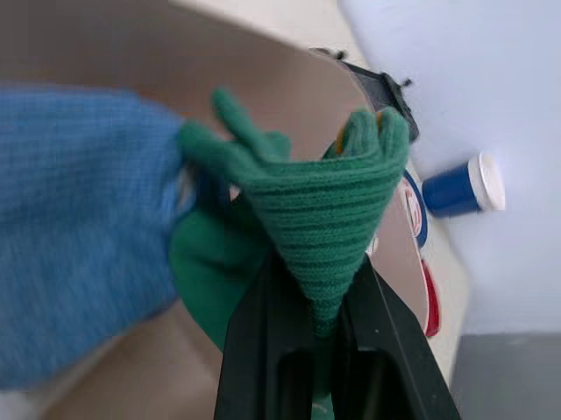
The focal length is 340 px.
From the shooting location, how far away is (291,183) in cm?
5.7

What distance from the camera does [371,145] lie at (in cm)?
6.5

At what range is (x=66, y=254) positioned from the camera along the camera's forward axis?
0.276 feet

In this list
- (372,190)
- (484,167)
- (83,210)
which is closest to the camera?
(372,190)

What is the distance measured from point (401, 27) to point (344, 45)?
3.59 inches

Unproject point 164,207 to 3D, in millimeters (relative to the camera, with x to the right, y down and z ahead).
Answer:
(-34, 0, 101)

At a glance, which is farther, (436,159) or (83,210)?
(436,159)

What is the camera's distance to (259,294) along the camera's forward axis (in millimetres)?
64

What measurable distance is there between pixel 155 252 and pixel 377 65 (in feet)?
1.88

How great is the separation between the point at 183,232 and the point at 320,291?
51mm

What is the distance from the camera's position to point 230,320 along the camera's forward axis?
0.06 m

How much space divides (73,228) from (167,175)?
0.093 feet

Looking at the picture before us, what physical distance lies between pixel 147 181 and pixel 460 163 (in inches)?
22.79

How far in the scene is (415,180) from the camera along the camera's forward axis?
23.08 inches

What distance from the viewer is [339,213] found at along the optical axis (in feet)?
0.19

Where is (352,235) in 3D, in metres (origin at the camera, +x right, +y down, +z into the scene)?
(0.012, 0.005, 0.060)

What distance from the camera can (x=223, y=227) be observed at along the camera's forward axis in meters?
0.10

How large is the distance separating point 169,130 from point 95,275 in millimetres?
44

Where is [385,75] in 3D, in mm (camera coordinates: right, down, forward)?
(141, -179, 463)

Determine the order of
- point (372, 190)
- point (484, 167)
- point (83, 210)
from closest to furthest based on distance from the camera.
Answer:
point (372, 190), point (83, 210), point (484, 167)

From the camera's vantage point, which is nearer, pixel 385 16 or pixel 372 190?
pixel 372 190

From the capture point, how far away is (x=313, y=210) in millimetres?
58

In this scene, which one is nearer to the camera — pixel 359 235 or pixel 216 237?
pixel 359 235
